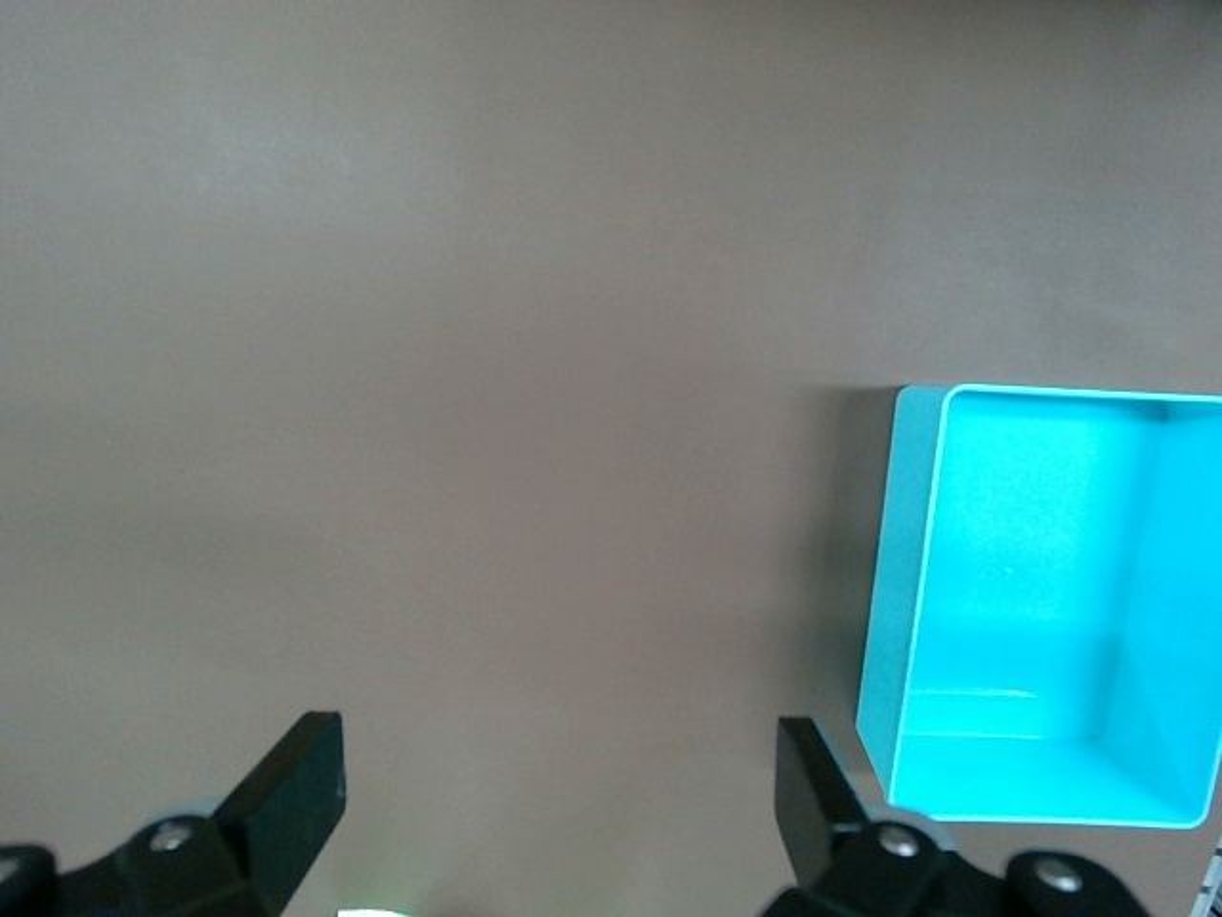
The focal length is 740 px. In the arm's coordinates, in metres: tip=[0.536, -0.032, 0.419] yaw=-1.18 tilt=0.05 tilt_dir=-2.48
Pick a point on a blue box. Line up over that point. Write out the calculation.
Blue box: pixel (900, 575)
Where the gripper would land: (588, 448)
Offset right in the picture ~ 0.232 m
Offset up in the picture ~ -0.093 m
Picture right, in the arm's axes = (cos(yaw), sin(yaw)) = (cos(-1.18), sin(-1.18)) = (0.381, -0.925)
Picture up, in the arm's axes = (-sin(yaw), cos(yaw)) = (0.925, 0.381)
Move = offset right * picture right + offset up * picture up = 0.232 * (0.381, -0.925) + (-0.093) * (0.925, 0.381) = (0.002, -0.250) m
New position = tip + move = (0.536, -0.032) + (0.002, -0.250) = (0.538, -0.282) m
Distance to move = sqrt(0.002**2 + (-0.250)**2) = 0.250 m
Lined up to begin with (within 0.02 m)? 0.250 >= 0.02, so no
